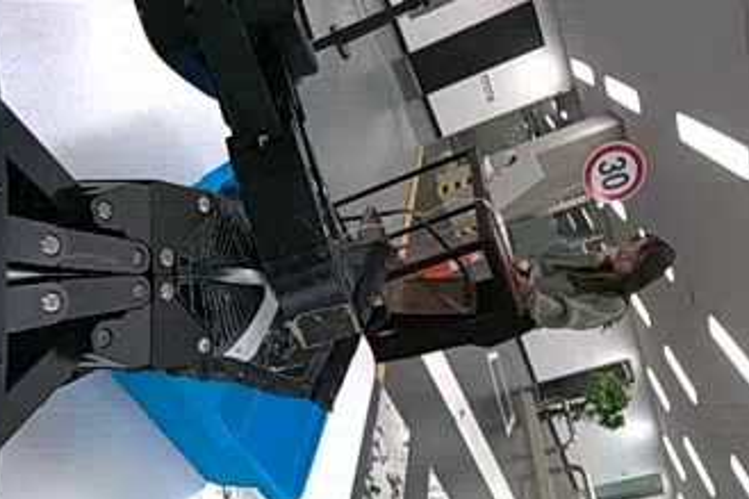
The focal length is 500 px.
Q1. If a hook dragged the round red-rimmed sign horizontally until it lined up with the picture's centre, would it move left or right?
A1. left

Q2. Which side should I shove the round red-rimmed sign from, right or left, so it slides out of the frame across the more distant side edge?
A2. right

